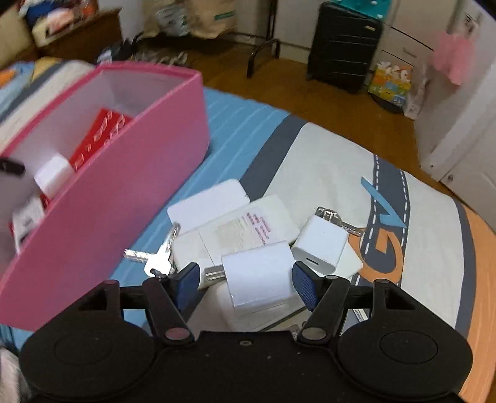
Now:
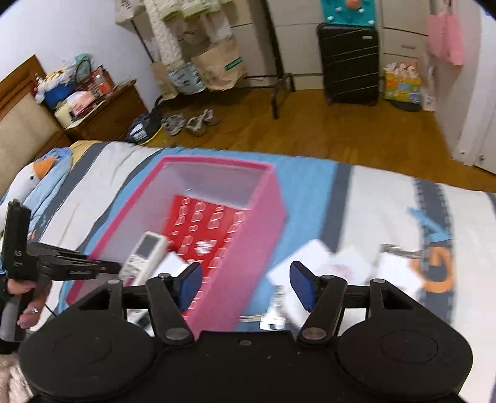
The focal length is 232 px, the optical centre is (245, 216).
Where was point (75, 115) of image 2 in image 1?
[50, 32]
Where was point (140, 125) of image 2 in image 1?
[109, 51]
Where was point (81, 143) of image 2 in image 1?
[45, 59]
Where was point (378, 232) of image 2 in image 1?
[316, 192]
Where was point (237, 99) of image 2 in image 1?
[216, 51]
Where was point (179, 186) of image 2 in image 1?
[109, 100]
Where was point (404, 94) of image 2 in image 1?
[389, 93]
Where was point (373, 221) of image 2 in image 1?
[313, 179]
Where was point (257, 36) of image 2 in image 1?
out of view
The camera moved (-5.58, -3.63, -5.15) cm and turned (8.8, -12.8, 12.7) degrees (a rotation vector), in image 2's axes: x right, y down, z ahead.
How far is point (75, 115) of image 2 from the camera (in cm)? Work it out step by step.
Same point in image 1: (50, 32)
Lens distortion: too large to triangulate
Estimated depth ≈ 85.2 cm
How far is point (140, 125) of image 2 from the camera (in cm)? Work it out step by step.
Same point in image 1: (109, 51)
Lens distortion: too large to triangulate
Estimated depth ≈ 104.7 cm
